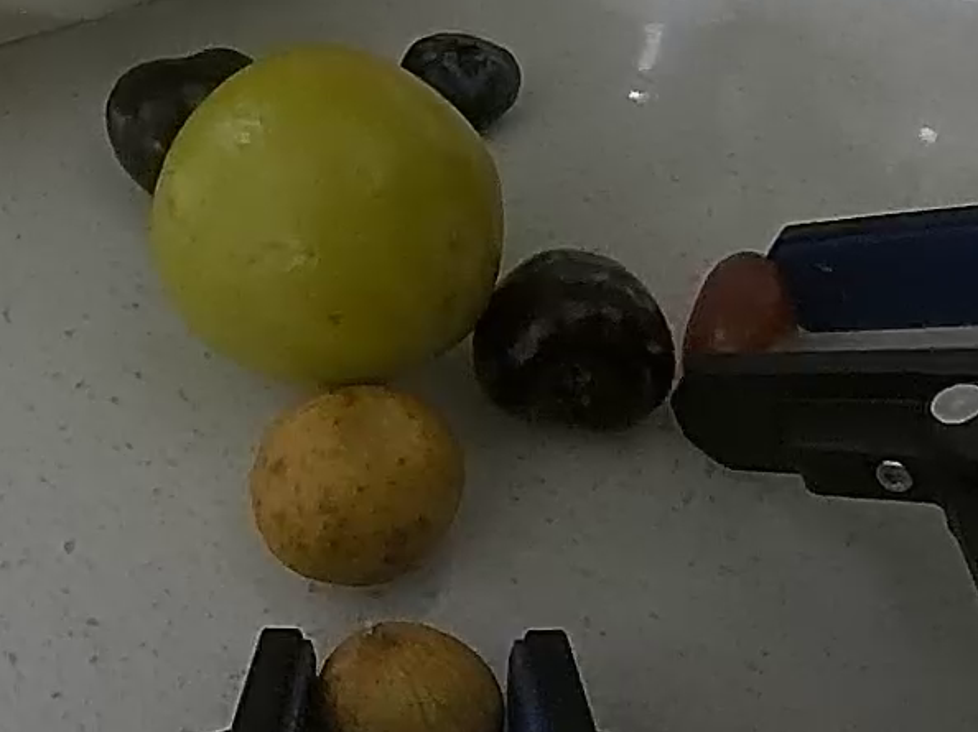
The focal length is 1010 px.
Prompt: Ignoring how they appear in the image, which is bigger: the small round tan fruit near <361, 476> or the big green fruit near <325, 231>?
Response: big green fruit

Prompt: Which way in the image, up or down, should the robot move the small round tan fruit near <361, 476> to put it at the big green fruit near <325, 231>?
Response: up

